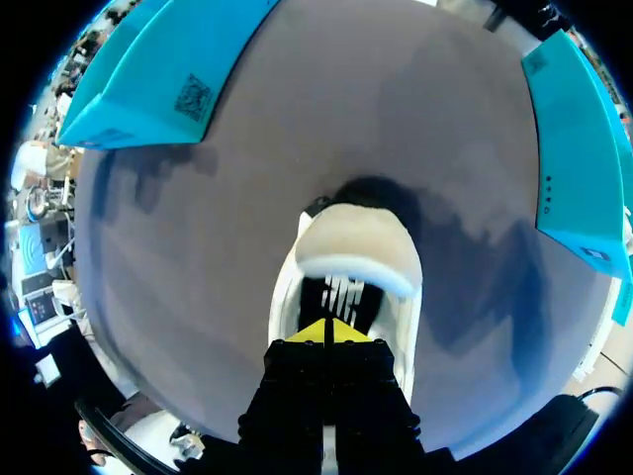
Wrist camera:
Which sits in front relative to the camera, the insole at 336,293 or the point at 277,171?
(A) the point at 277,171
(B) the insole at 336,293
(B)
